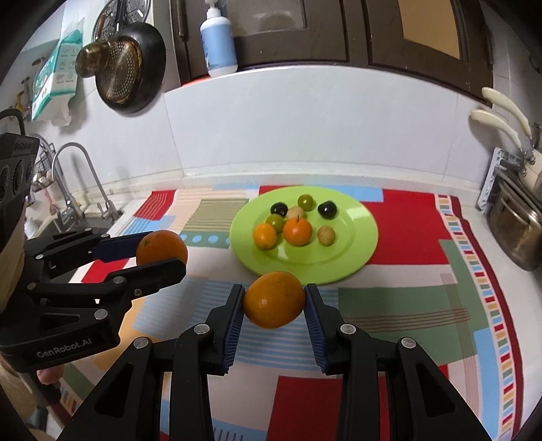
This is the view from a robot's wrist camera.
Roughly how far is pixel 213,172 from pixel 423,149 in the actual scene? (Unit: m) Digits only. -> 0.435
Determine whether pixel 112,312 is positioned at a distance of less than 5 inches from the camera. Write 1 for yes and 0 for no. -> 1
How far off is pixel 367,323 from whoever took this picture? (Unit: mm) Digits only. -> 194
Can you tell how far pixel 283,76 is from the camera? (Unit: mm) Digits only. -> 276
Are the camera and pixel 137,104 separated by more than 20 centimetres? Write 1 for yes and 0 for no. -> 1
